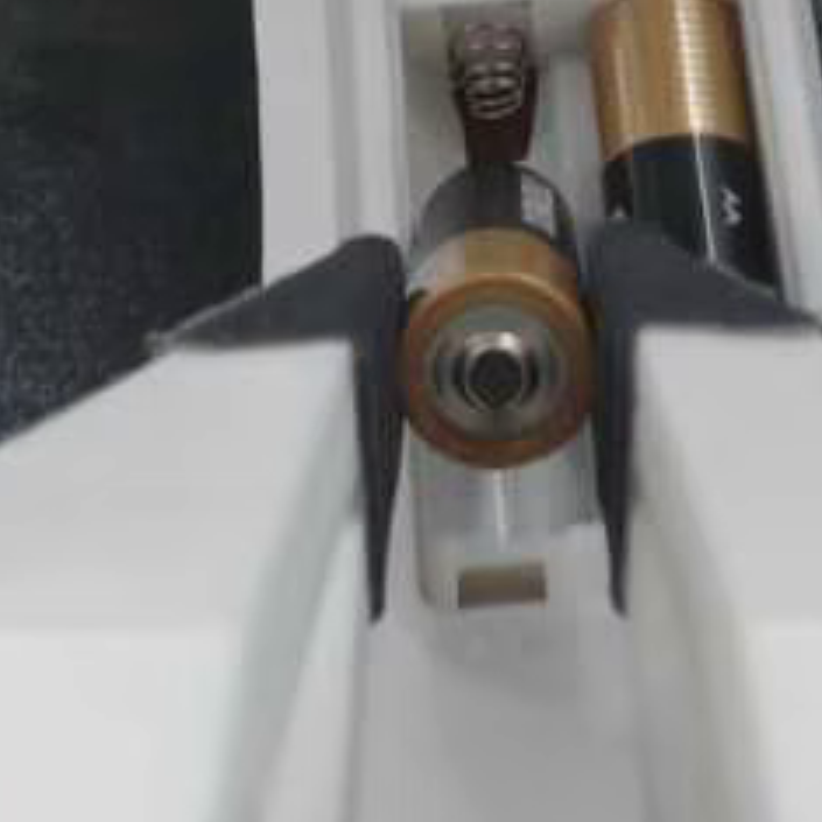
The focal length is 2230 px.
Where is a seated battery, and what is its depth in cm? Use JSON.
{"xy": [683, 134], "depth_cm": 19.4}
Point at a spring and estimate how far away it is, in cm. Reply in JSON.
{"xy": [484, 71], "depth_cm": 20.3}
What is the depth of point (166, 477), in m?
0.084
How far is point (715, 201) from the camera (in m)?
0.191
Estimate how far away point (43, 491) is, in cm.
8.3
